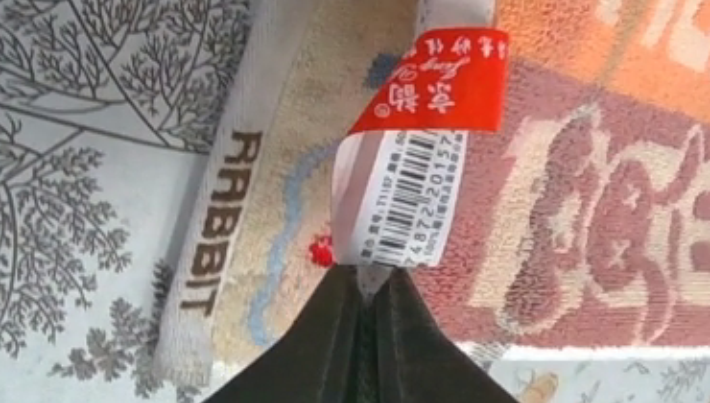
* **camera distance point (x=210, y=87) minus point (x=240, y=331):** -33 millimeters.
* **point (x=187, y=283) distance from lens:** 187 millimeters.
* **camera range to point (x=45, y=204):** 163 millimeters.
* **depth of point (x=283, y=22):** 167 millimeters.
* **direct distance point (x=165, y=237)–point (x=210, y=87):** 35 millimeters.
